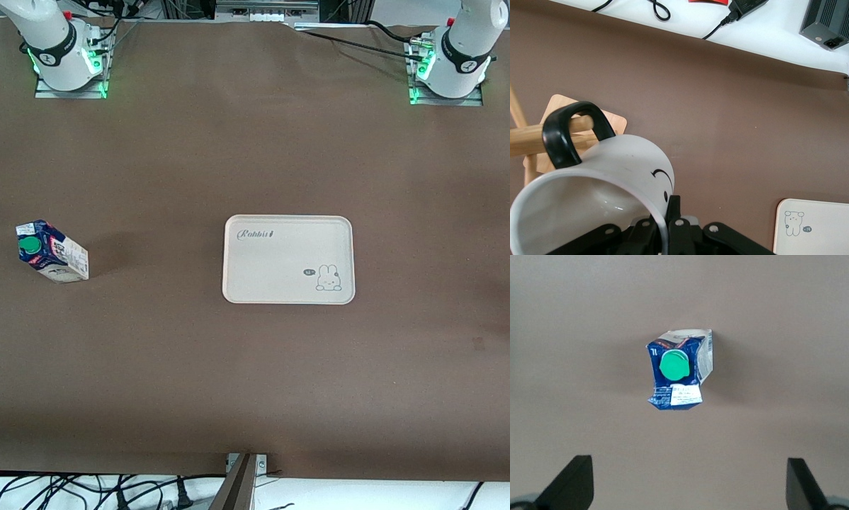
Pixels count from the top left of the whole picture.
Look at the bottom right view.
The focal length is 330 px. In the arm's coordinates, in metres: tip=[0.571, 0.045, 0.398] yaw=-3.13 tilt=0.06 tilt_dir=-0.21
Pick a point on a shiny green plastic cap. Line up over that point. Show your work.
Shiny green plastic cap: pixel (674, 366)
Where the gripper would land: (719, 356)
Error right in the picture: about -0.043 m
Error up in the picture: about 0.017 m, after correcting for the viewing angle (in raw pixels, the point is below the landing spot)
Picture right, in the arm's axes = (cos(yaw), sin(yaw)) = (cos(-3.13), sin(-3.13)) = (-1.000, -0.012)
Picture up, in the arm's axes = (-sin(yaw), cos(yaw)) = (0.012, -1.000)
Move = error right * picture right + error up * picture up = -0.043 * (-1.000, -0.012) + 0.017 * (0.012, -1.000) = (0.043, -0.016) m
New position = tip + move = (0.571, 0.045) + (0.043, -0.016) = (0.614, 0.029) m
Length of the move = sqrt(0.043^2 + (-0.016)^2) = 0.046 m
Lined up before moving (within 0.02 m)? 0.046 >= 0.02, so no
